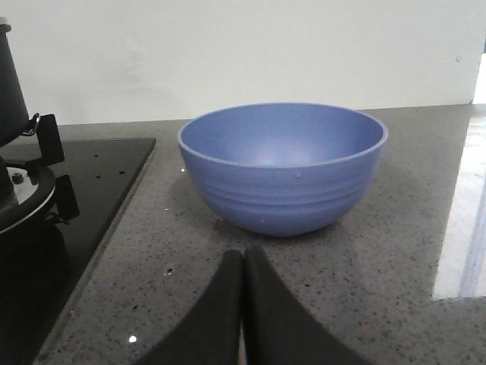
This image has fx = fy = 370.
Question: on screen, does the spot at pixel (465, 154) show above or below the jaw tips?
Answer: above

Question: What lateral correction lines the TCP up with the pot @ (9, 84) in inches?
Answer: left: 7.2 inches

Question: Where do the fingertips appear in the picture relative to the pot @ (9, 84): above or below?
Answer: below

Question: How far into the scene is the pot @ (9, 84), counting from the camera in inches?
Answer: 11.6 inches

